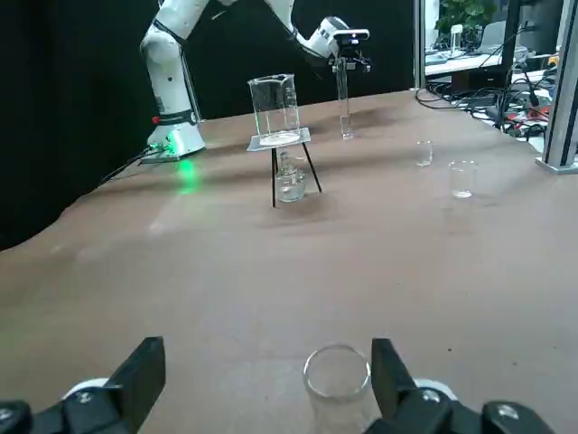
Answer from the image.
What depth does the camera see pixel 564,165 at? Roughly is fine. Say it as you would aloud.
Twenty-six inches.
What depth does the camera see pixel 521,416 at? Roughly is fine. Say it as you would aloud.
Three inches.
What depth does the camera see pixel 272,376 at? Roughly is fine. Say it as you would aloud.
Fourteen inches.
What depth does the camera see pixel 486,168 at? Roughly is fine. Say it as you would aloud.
Twenty-nine inches.
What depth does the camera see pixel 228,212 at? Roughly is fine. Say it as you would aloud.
Twenty-nine inches.
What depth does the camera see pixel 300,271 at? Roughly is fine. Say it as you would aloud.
Twenty inches.
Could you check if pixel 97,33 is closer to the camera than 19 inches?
No.
